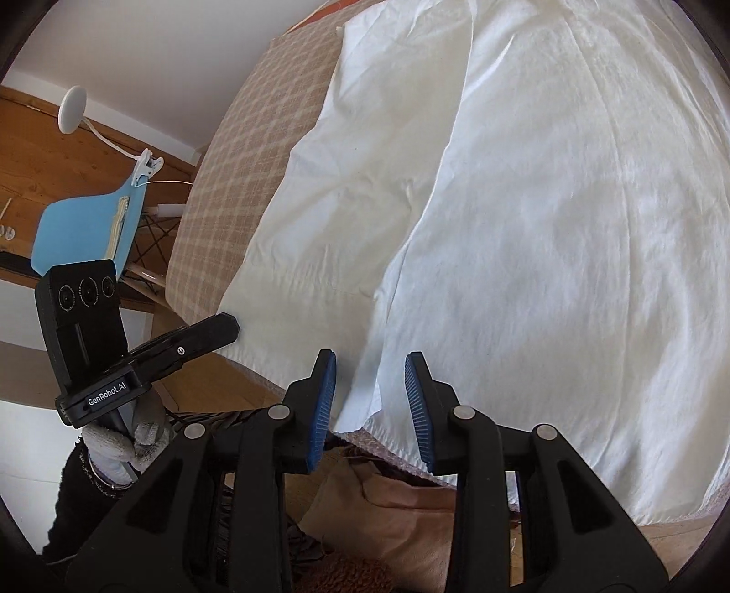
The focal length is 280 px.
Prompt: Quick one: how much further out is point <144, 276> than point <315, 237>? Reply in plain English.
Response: Approximately 46.1 cm.

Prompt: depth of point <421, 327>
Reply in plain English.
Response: About 14.4 cm.

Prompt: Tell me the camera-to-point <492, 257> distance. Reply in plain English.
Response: 12.9 cm or so.

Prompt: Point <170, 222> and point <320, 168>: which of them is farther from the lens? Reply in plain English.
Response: Point <170, 222>, it's more distant.

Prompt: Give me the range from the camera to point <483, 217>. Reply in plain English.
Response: 13.4 cm or so.

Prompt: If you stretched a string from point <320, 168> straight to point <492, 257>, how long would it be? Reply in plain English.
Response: Somewhere around 13.6 cm.

